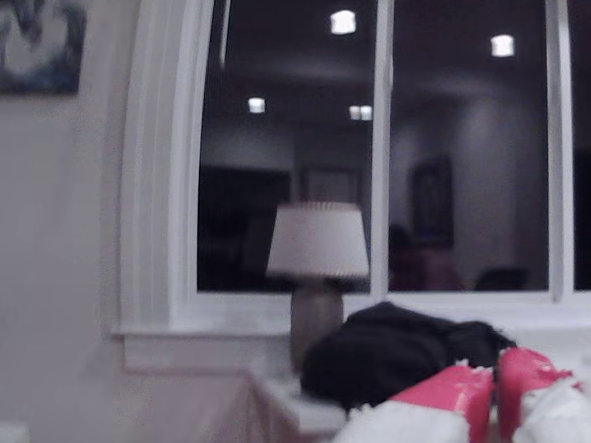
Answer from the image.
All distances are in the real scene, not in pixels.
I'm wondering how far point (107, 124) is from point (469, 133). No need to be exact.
Approx. 0.9 m.
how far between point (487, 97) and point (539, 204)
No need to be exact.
Approx. 0.3 m.
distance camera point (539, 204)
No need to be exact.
Approx. 2.0 m.
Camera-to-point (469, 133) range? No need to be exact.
Approx. 1.9 m.
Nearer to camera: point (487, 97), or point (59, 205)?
Point (59, 205).
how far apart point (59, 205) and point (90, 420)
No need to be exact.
Approx. 0.5 m.
